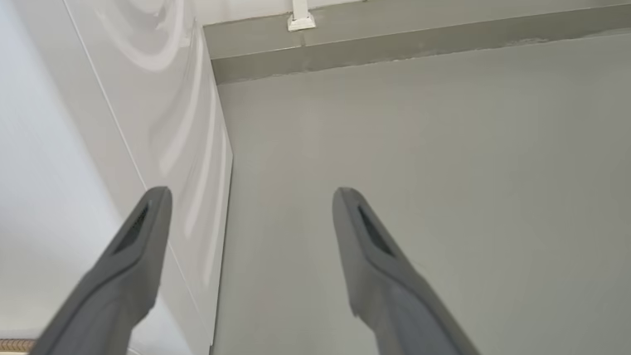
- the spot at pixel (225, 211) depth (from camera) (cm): 71
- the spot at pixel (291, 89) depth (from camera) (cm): 110
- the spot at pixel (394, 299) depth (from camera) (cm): 8
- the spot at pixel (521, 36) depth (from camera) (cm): 115
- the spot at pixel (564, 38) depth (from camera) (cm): 116
